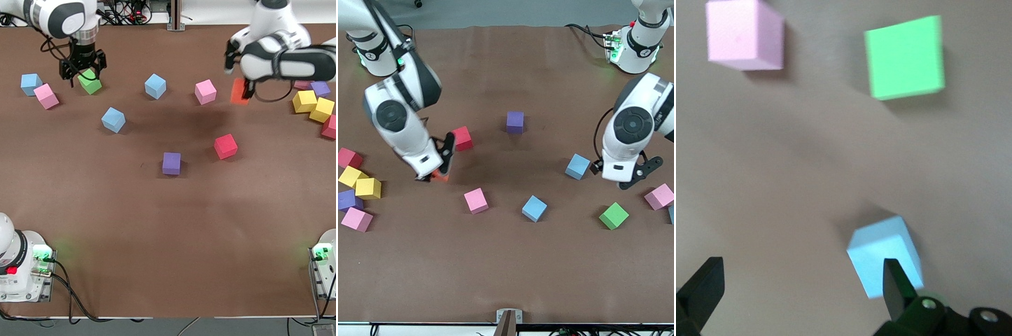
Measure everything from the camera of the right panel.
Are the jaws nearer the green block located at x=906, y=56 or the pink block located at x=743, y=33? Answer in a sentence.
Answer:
Of the green block located at x=906, y=56 and the pink block located at x=743, y=33, the fingers are closer to the green block.
